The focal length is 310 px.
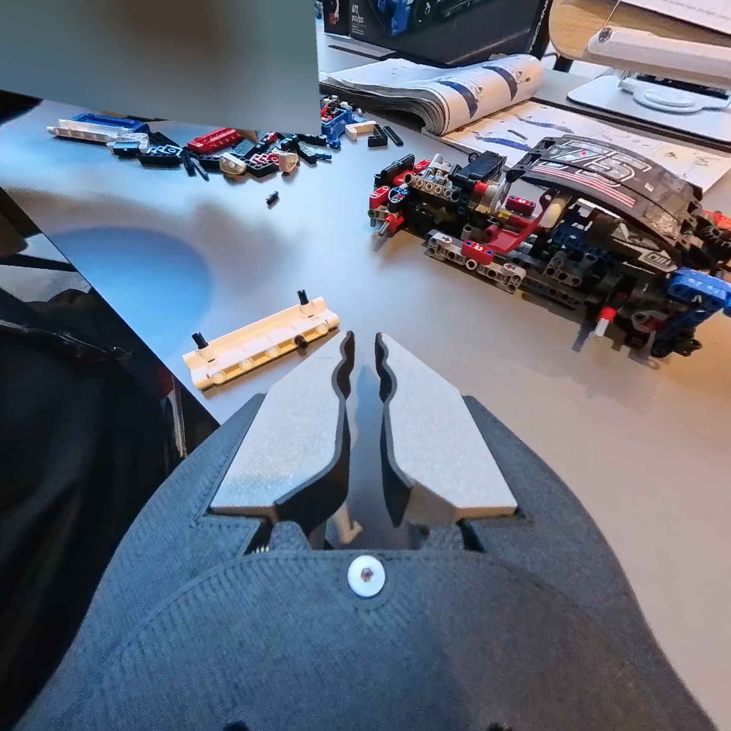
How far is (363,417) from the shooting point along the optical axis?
0.536ft

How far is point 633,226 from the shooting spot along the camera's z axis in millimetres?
157

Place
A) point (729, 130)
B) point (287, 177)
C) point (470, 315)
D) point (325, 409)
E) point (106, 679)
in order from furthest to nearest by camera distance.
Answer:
point (729, 130), point (287, 177), point (470, 315), point (325, 409), point (106, 679)

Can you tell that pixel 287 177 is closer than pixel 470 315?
No

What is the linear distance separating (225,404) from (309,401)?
94 millimetres

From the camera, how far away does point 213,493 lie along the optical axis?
66 millimetres

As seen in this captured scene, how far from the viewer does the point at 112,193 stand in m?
0.283

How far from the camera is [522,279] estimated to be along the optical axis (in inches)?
8.45

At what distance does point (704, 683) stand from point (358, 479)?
14.0 cm

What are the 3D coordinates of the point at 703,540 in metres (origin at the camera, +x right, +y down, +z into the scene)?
(0.146, 0.076, 0.133)

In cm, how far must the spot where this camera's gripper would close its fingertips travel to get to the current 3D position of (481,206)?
15.2

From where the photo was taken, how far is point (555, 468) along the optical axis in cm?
15.0

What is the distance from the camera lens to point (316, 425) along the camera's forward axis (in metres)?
0.084

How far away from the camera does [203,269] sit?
0.227m

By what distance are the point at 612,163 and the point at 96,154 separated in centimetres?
46.9

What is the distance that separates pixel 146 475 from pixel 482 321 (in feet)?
0.812

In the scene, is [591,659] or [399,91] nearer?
[591,659]

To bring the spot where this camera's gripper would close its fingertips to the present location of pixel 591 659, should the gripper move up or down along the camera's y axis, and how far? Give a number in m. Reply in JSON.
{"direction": "down", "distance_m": 0.054}

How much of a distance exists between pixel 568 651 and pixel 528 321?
19.3 centimetres

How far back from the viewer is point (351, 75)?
484mm

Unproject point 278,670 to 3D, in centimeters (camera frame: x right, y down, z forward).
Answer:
(-1.2, 4.0, 4.0)

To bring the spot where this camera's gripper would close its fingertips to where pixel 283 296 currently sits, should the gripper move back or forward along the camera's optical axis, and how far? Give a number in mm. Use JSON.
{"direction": "forward", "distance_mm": 60}

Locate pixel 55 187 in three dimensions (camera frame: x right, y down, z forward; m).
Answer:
(-0.290, -0.167, 0.287)

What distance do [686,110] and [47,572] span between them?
77.0cm

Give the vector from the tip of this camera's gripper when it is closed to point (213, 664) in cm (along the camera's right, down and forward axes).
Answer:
(-2.0, 5.4, -11.2)

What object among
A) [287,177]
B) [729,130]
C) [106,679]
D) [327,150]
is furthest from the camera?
[729,130]

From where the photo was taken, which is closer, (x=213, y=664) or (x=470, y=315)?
(x=213, y=664)
